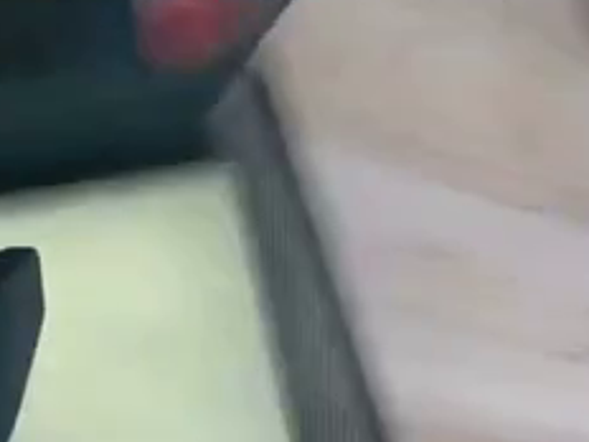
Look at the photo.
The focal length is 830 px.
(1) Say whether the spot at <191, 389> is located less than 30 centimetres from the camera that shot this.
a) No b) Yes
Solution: b) Yes
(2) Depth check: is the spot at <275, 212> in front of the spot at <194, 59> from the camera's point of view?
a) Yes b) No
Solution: b) No
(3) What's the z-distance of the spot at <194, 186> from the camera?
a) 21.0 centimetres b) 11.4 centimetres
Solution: a) 21.0 centimetres
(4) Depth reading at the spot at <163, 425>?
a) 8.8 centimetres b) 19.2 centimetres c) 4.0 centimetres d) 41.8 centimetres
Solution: b) 19.2 centimetres
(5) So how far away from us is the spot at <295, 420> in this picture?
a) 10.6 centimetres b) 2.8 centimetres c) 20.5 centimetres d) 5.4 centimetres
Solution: c) 20.5 centimetres
